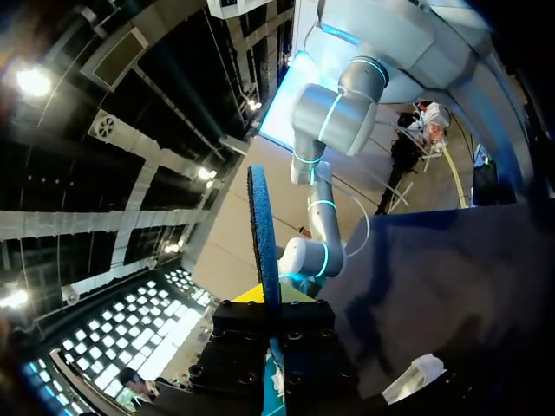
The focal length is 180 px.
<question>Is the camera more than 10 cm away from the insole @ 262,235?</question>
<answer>no</answer>
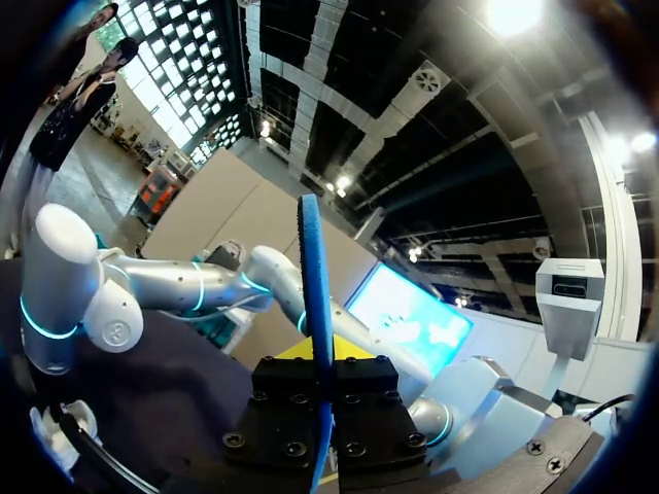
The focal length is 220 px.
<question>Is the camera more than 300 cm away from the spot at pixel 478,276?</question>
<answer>yes</answer>
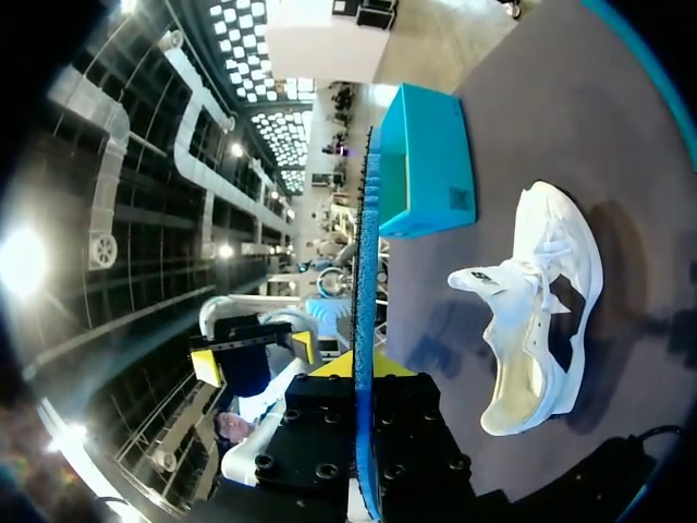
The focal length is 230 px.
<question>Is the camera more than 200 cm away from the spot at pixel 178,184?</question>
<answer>yes</answer>
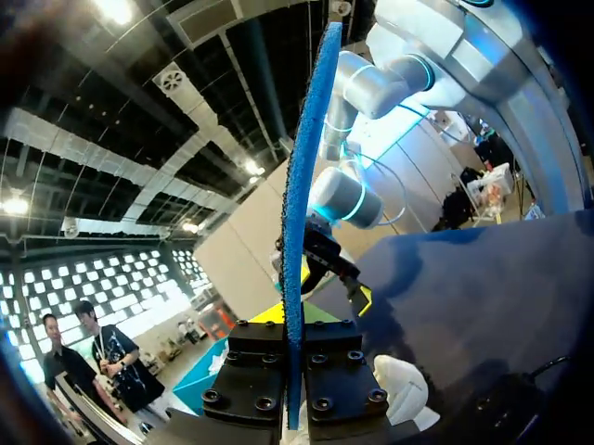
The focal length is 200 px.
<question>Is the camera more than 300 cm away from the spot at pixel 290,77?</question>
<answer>yes</answer>
